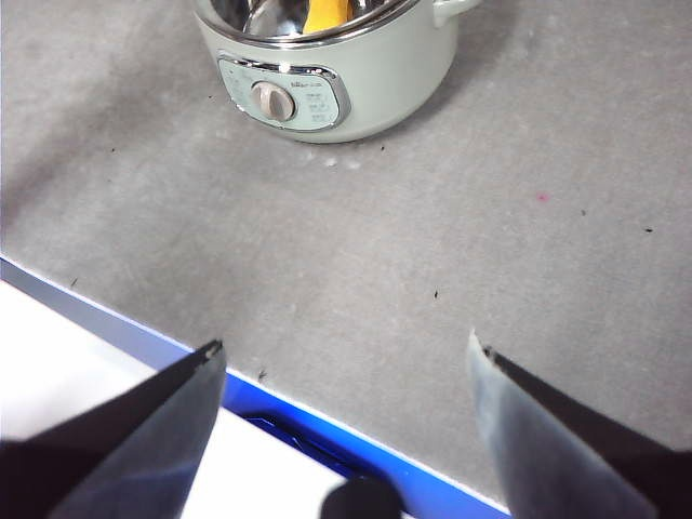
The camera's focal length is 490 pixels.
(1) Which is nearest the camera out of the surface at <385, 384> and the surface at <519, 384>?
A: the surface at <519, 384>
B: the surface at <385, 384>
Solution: A: the surface at <519, 384>
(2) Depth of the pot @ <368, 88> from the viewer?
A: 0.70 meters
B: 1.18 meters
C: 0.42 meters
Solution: C: 0.42 meters
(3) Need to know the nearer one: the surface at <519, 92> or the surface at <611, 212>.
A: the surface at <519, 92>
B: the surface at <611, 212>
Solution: B: the surface at <611, 212>
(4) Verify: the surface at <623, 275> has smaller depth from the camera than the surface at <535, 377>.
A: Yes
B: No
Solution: B: No
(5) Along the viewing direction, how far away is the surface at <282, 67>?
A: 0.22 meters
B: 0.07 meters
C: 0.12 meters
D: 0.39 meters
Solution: D: 0.39 meters
